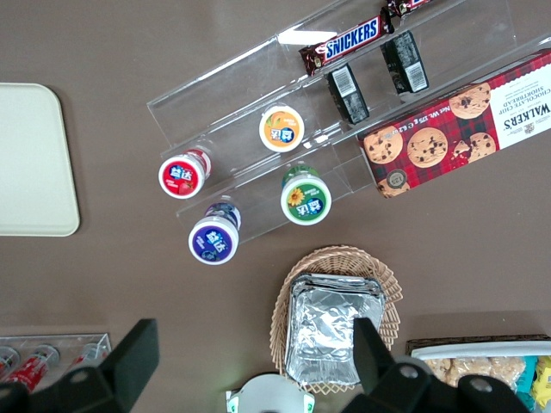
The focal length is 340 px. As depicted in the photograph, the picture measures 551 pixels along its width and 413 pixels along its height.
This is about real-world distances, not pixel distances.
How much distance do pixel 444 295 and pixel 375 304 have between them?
176mm

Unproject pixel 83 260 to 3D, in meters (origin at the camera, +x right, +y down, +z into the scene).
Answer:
(-0.363, 0.104, 0.633)

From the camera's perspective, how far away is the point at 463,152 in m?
0.425

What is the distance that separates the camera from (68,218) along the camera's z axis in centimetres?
60.3

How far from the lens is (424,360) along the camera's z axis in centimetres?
65.1

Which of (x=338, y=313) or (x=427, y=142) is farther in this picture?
(x=338, y=313)

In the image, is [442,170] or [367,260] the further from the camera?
[367,260]

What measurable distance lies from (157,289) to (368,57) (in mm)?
548

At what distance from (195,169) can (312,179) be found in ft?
0.464

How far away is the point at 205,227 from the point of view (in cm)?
39.1

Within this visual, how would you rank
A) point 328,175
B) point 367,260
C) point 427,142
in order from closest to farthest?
1. point 427,142
2. point 328,175
3. point 367,260

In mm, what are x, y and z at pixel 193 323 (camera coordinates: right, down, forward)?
(-171, 234, 668)

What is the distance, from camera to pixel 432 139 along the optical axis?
0.415 metres

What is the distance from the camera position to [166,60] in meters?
0.531

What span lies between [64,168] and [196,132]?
0.767 ft

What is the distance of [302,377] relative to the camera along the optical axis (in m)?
0.603

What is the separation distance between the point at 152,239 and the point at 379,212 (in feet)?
1.344

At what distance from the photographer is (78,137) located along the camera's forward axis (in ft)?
1.858

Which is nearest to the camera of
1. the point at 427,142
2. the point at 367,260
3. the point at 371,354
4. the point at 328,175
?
the point at 371,354

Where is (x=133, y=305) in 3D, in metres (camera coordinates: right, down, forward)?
(-0.283, 0.196, 0.659)

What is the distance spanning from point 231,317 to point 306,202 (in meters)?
0.379

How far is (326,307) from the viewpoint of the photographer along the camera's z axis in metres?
0.571

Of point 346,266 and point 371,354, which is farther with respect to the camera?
point 346,266
